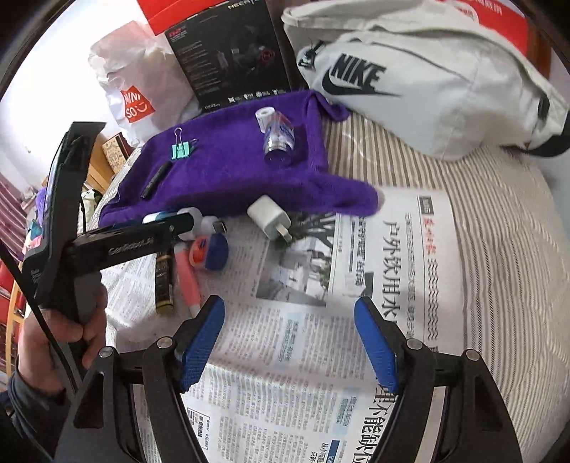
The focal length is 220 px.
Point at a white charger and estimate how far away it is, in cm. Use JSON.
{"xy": [268, 216], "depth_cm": 18.8}
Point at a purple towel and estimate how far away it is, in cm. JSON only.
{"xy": [226, 174], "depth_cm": 26.6}
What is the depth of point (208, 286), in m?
0.197
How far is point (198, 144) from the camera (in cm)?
32.8
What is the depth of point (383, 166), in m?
0.224
